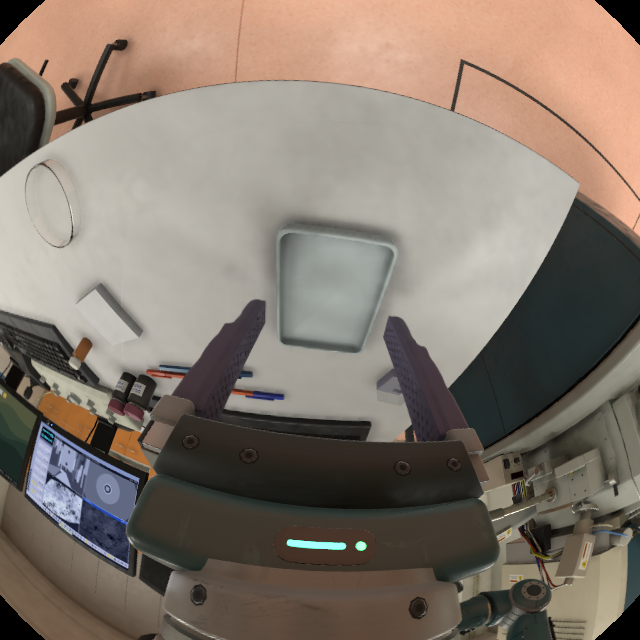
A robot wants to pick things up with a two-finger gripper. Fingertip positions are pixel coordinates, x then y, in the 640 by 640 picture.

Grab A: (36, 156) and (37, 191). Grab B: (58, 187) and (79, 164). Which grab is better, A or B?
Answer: B

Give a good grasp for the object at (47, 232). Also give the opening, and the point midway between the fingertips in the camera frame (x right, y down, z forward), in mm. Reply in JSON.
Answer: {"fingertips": [[65, 228], [75, 250]], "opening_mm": 26, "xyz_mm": [-240, -77, 151]}

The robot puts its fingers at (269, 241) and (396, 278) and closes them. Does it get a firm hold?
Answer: Yes

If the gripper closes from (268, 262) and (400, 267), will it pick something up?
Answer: Yes

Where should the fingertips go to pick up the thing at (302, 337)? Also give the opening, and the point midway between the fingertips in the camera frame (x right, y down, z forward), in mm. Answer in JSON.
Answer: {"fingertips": [[268, 287], [387, 303]], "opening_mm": 90, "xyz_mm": [6, -19, 187]}

